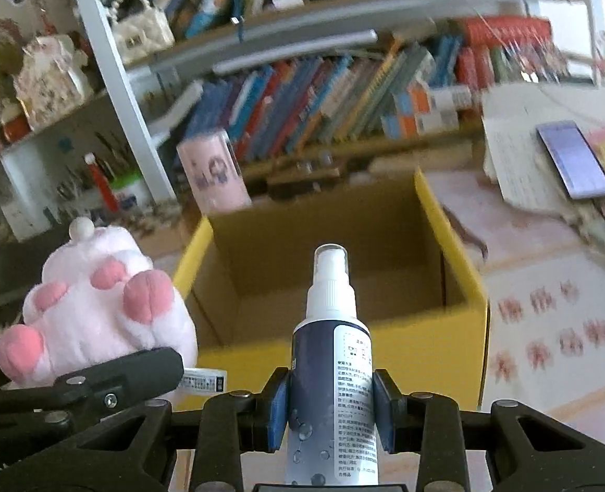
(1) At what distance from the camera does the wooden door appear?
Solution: no wooden door in view
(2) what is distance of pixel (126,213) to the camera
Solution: roughly 31.8 inches
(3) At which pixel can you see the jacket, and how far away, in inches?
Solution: not found
